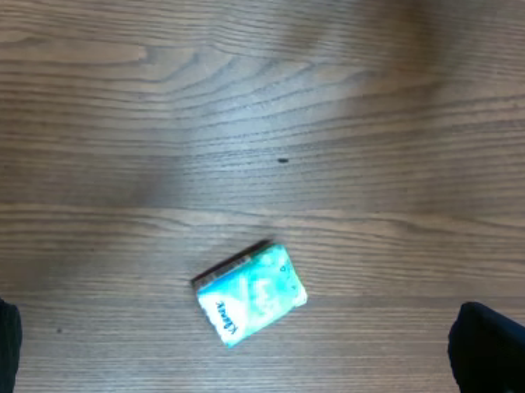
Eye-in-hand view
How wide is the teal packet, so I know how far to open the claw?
The teal packet is roughly 72 mm across.
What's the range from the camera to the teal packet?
The depth of the teal packet is 341 mm.
